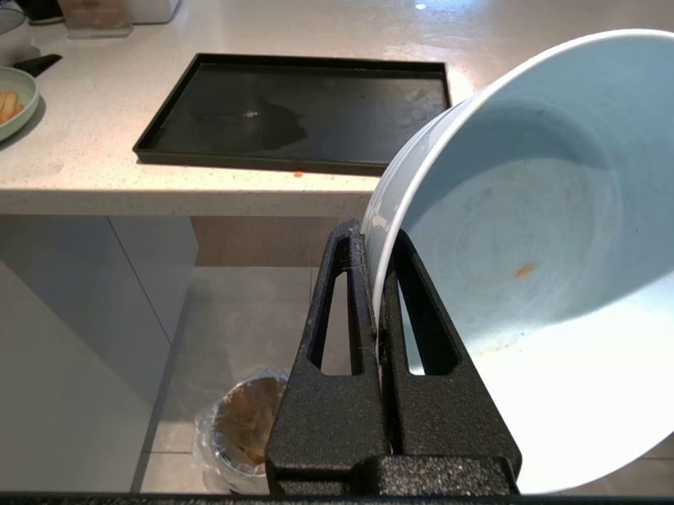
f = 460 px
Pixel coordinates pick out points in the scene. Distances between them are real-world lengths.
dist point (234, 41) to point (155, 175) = 35.8 centimetres
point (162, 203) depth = 50.0 centimetres
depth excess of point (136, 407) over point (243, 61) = 31.9 centimetres
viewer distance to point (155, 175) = 50.3 centimetres
